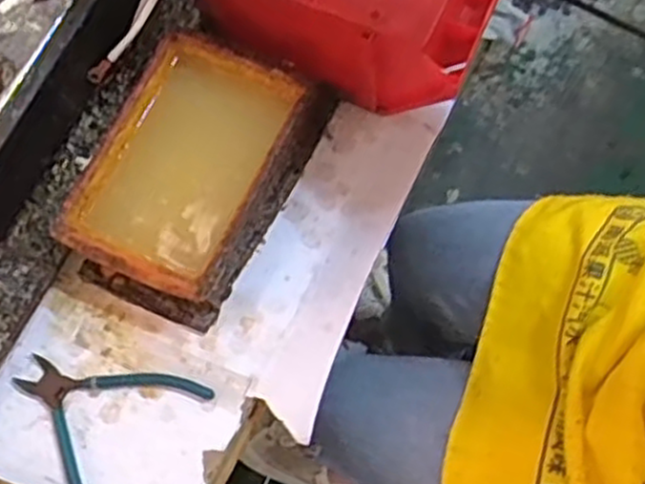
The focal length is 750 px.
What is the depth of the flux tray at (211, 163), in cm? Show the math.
Opposite edges: (255, 62), (118, 297)
Physical size: about 21.8 cm
Size in the image = sqrt((255 - 118)^2 + (297 - 62)^2) = 272 px
Distance from the camera = focal length * physical size / size in the image = 750 * 21.8 / 272 = 60.1 cm
